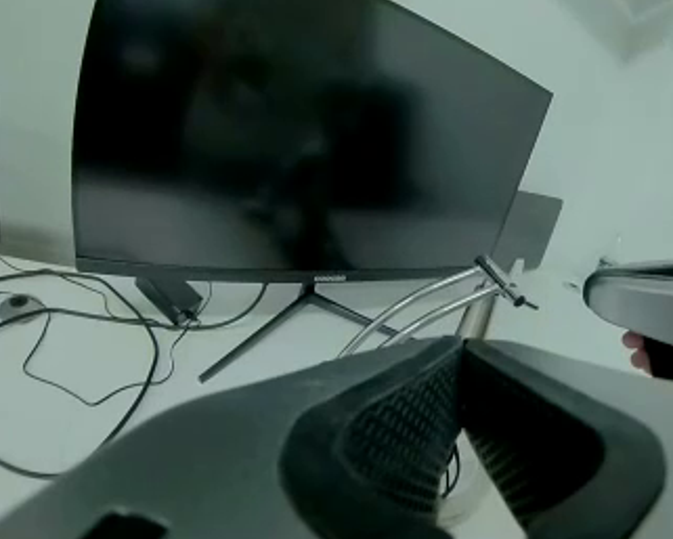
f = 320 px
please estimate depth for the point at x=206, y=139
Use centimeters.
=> 30.9cm
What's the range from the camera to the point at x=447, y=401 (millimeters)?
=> 99mm
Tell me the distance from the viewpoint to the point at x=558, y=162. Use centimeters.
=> 71.1cm
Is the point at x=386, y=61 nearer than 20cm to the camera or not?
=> No
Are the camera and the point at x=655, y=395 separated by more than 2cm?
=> Yes
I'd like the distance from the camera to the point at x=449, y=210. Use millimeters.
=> 448mm
